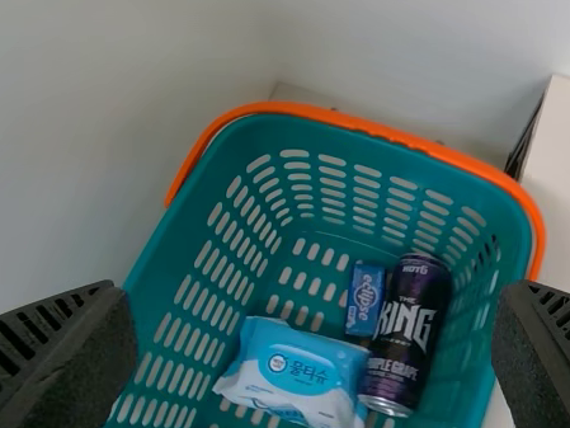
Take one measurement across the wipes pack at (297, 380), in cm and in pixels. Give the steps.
Physical size ≈ 8.3 cm
Opposite edges: (285, 418), (313, 334)
Size in pixels = √((313 - 285)² + (418 - 334)²) = 89 px
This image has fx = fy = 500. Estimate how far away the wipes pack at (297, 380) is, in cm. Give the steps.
Distance from the camera = focal length × physical size / size in pixels = 500 × 8.3 / 89 = 46.6 cm
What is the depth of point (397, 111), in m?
0.597
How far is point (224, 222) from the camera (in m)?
0.430
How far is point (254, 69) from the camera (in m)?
0.556
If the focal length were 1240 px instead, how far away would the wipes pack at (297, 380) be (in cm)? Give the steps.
Distance from the camera = focal length × physical size / size in pixels = 1240 × 8.3 / 89 = 115.6 cm
